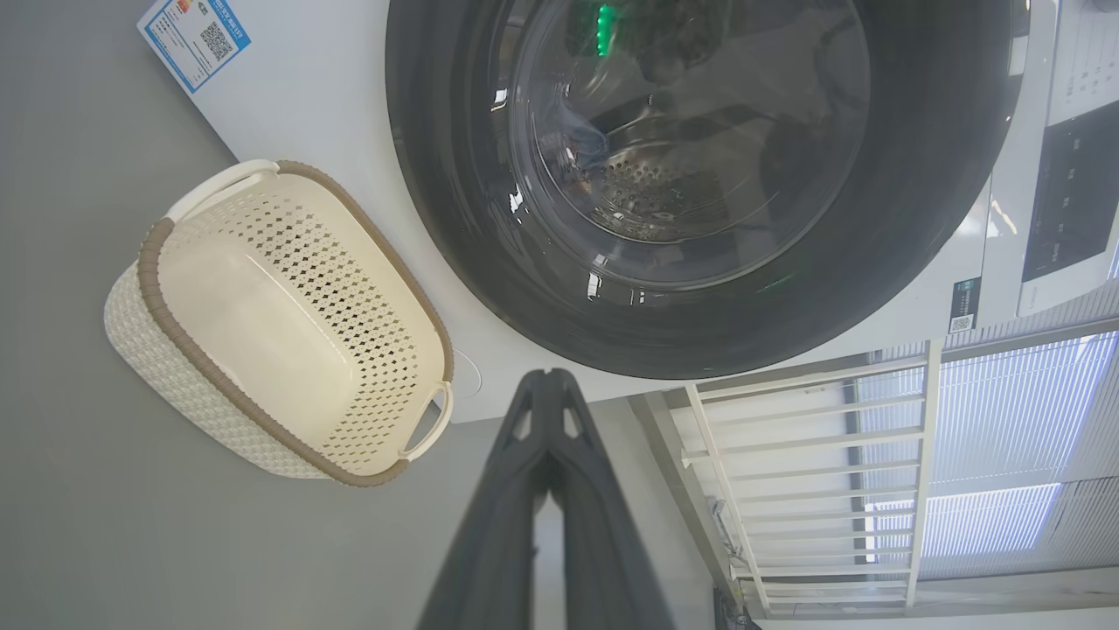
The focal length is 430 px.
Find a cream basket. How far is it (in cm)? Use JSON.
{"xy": [274, 325], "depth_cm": 47.0}
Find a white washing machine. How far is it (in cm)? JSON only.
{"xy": [852, 217], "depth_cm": 34.2}
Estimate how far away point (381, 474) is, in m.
0.391
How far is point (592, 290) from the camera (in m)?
0.435
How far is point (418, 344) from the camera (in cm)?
52.2
